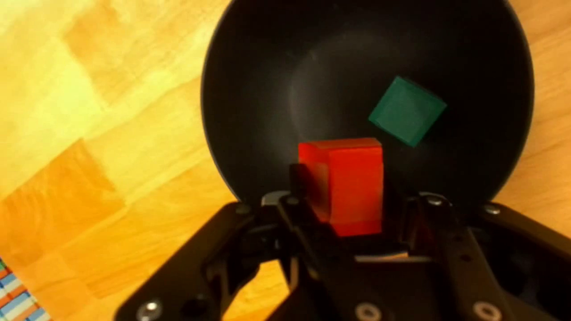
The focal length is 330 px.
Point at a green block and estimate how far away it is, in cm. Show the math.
Location: (407, 111)
Edges: (383, 95), (430, 127)
Size in the image = sqrt((430 - 383)^2 + (127 - 95)^2) = 57 px
True size: about 3.4 cm
Distance = focal length * true size / size in the image = 330 * 3.4 / 57 = 19.7 cm
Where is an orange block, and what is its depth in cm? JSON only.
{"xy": [355, 187], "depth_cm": 13.9}
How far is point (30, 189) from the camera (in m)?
0.363
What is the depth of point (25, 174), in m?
0.358
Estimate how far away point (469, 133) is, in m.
0.189
